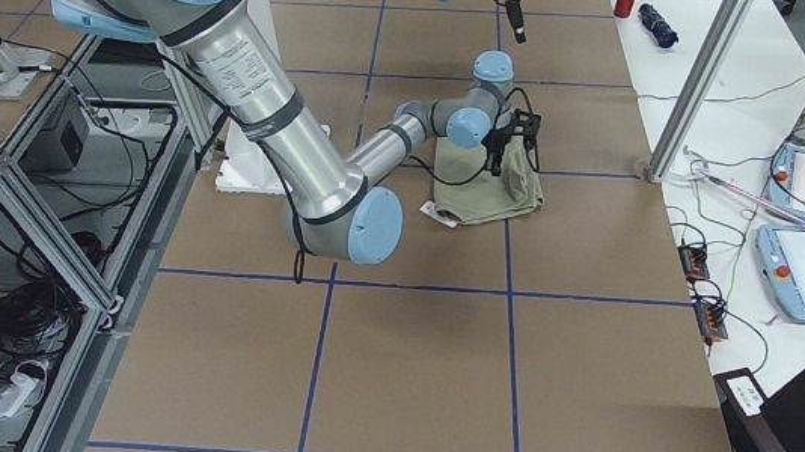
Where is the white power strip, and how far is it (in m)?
(20, 387), 1.849 m
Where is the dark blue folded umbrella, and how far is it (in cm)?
(664, 33), 196.7 cm
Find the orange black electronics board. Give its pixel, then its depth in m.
(694, 256), 1.376 m
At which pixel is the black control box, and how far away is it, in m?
(58, 148), 2.402 m
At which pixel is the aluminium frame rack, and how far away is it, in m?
(42, 246), 1.757 m
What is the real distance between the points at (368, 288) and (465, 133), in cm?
39.4
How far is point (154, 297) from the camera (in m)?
1.226
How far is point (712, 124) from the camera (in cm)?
175.1
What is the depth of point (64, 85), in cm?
177.0
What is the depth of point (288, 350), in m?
1.152
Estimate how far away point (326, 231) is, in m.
0.821
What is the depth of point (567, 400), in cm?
109.1
